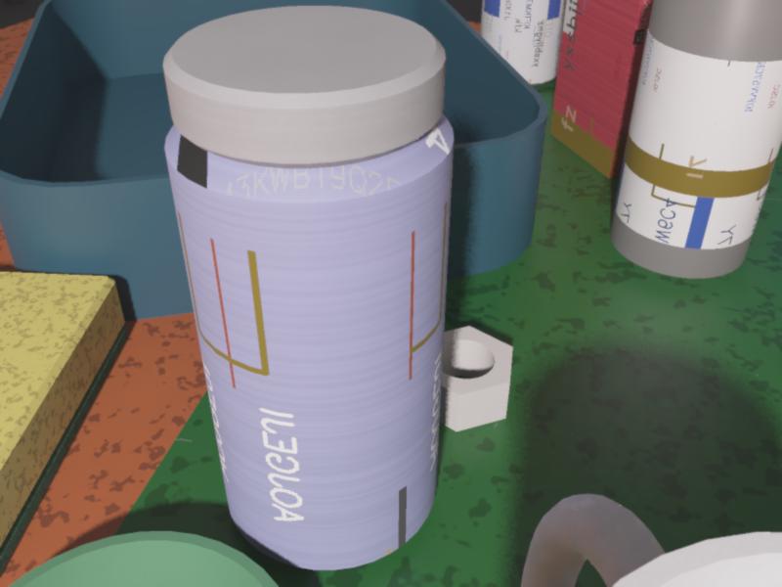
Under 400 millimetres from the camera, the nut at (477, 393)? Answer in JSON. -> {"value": true}
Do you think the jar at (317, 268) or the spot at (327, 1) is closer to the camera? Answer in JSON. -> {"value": "jar at (317, 268)"}
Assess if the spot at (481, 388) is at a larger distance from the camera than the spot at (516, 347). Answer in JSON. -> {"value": false}
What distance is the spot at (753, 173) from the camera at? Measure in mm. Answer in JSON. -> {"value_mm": 318}
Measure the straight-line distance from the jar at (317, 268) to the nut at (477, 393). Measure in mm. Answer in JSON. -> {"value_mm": 117}
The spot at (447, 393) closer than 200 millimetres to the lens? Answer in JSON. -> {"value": false}
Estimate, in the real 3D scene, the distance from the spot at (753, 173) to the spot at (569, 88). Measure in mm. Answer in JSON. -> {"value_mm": 141}
